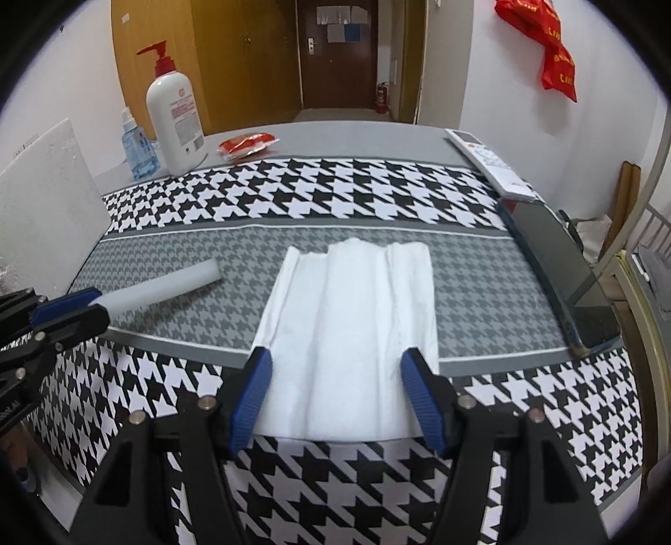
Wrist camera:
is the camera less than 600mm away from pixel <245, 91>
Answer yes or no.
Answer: No
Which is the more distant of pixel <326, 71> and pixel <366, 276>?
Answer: From the camera's viewpoint, the farther of pixel <326, 71> and pixel <366, 276> is pixel <326, 71>.
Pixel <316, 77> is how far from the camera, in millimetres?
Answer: The depth of pixel <316, 77> is 2671mm.
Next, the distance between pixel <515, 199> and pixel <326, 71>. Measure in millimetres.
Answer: The vector from pixel <515, 199> to pixel <326, 71> has a length of 3698mm.
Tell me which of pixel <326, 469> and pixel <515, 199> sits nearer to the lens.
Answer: Between pixel <326, 469> and pixel <515, 199>, the lens is nearest to pixel <326, 469>.
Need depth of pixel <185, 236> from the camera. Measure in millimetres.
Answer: In this image, the depth of pixel <185, 236> is roughly 196mm.
